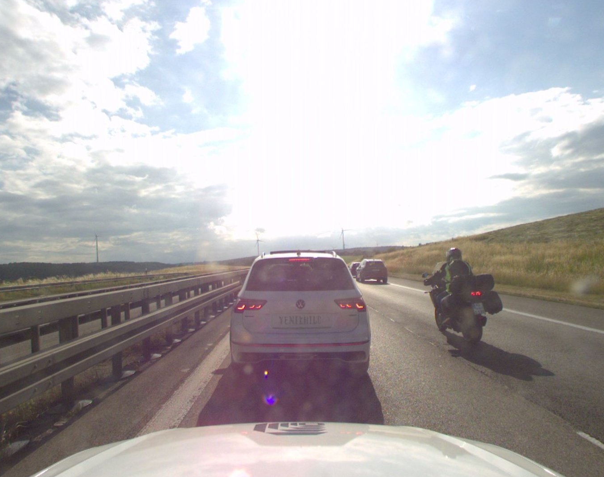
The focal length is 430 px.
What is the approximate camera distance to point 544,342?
7859 mm

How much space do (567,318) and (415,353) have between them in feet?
21.1

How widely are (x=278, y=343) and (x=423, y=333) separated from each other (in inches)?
187

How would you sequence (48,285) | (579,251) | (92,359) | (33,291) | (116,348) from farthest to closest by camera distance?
1. (579,251)
2. (48,285)
3. (33,291)
4. (116,348)
5. (92,359)

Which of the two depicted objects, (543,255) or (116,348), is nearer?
(116,348)

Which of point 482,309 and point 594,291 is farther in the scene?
point 594,291

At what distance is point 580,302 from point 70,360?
1579 centimetres

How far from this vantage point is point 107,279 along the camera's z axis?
121ft

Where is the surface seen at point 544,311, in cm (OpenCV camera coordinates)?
(688, 209, 1270)

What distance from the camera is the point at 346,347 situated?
508cm

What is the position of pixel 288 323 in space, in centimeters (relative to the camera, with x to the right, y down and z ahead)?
(-19, 103, 529)

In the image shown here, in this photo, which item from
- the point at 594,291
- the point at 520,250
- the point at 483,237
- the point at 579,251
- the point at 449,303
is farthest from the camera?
the point at 483,237

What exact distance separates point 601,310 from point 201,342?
11.6 m

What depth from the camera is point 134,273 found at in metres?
45.3

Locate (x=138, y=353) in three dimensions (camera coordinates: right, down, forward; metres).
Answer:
(-3.12, 2.15, 7.98)

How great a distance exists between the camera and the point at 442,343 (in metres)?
7.70

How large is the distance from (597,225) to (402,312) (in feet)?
179

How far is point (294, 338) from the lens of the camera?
5.33 m

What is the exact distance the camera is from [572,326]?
9849 millimetres

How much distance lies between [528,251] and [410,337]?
39468 mm

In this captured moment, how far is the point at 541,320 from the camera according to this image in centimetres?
1080

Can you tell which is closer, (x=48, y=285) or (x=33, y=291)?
(x=33, y=291)

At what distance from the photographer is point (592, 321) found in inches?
423
